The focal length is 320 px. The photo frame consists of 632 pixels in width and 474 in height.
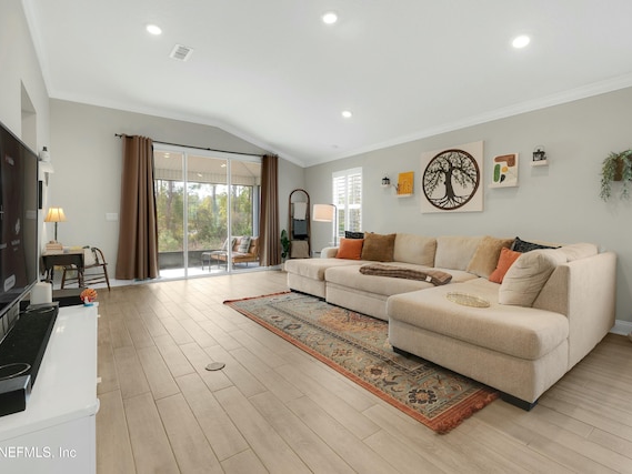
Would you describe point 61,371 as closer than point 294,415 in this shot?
Yes

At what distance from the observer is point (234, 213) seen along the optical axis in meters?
6.40

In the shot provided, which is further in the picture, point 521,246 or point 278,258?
point 278,258

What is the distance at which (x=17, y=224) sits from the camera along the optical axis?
5.07ft

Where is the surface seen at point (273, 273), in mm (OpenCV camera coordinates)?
(-853, 738, 6376)

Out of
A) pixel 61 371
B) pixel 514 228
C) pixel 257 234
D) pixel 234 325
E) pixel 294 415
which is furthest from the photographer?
pixel 257 234

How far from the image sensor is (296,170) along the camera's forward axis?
717 cm

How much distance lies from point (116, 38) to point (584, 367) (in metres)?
5.20

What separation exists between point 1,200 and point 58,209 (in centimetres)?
348

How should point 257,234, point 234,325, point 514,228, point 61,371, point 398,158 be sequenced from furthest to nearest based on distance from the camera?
point 257,234, point 398,158, point 514,228, point 234,325, point 61,371

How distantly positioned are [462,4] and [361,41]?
899mm

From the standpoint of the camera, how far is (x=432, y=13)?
2.60 metres

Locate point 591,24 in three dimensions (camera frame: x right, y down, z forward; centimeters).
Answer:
(210, -162, 248)

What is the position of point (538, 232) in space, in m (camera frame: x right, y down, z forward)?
(2.47, -0.05, 3.60)

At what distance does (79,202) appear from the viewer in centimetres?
475

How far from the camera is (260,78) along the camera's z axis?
13.1 ft

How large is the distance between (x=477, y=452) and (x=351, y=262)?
3.02 metres

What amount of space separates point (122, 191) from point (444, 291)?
4908 millimetres

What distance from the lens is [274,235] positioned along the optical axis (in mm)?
6747

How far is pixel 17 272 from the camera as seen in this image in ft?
4.91

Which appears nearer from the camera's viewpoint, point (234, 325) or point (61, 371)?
point (61, 371)

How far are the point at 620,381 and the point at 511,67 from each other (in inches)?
108

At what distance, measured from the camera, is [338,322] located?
3299 millimetres
